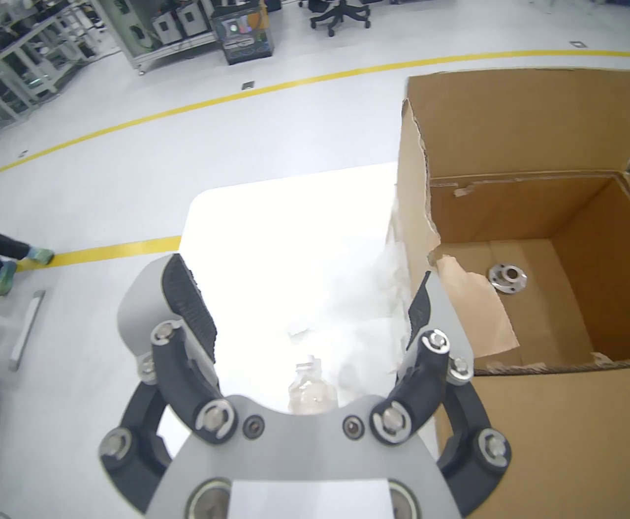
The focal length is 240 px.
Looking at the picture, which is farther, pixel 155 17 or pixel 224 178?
pixel 155 17

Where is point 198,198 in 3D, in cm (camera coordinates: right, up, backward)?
(-27.8, 16.3, -59.8)

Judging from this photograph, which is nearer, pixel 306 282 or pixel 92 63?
pixel 306 282

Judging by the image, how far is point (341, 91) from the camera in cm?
177.0

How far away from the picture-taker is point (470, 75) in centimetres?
23.1

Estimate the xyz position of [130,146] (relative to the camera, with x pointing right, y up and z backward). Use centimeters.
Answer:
(-148.0, 97.4, -188.9)

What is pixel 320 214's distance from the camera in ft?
1.674

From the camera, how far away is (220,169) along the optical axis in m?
1.566

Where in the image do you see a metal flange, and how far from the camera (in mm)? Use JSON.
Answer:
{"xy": [506, 278], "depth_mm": 365}

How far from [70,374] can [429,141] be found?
5.567 feet

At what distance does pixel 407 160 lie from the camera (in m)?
0.223

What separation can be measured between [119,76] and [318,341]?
13.328 feet

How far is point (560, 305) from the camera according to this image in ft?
1.137

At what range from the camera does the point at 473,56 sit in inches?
70.06

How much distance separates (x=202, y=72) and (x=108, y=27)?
113.5 centimetres

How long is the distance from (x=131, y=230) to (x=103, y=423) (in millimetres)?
1054

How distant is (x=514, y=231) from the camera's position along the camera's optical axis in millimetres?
382
